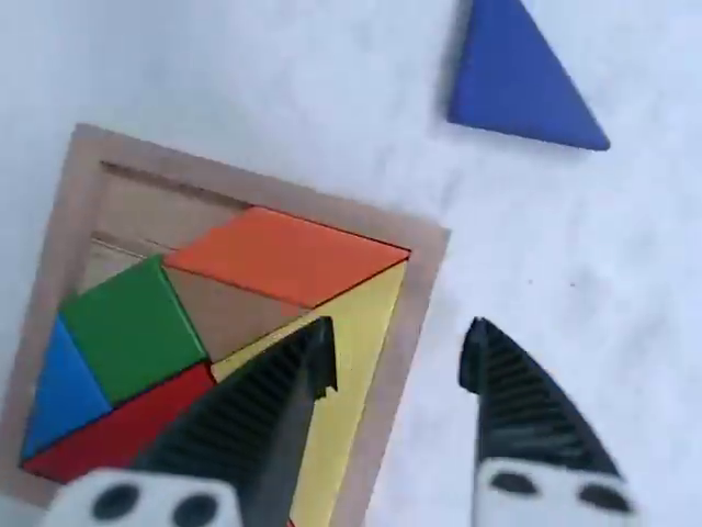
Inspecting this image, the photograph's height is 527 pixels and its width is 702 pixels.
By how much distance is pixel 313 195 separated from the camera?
14.6cm

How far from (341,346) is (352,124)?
68 mm

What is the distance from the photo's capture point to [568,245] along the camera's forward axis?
152 millimetres

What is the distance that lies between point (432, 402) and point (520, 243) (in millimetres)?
57

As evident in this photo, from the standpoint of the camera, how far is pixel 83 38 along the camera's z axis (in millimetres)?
155

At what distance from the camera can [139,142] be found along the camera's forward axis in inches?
5.83

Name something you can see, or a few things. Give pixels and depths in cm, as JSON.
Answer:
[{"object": "square wooden tray", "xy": [423, 296], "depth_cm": 14.6}, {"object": "loose blue triangle", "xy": [514, 82], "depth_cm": 14.2}]

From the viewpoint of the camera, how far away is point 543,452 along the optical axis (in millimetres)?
84

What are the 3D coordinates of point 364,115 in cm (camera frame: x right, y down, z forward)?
(0.0, -4.5, 15.2)

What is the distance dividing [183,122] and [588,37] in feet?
0.41

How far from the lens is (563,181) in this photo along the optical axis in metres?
0.15

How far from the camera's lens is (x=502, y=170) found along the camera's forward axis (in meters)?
0.15

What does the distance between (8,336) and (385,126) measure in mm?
140

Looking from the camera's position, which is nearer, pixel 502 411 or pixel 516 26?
pixel 502 411

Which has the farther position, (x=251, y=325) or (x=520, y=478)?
(x=251, y=325)

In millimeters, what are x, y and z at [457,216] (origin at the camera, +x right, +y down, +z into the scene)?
(29, -15, 153)

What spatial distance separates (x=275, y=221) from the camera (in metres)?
0.15
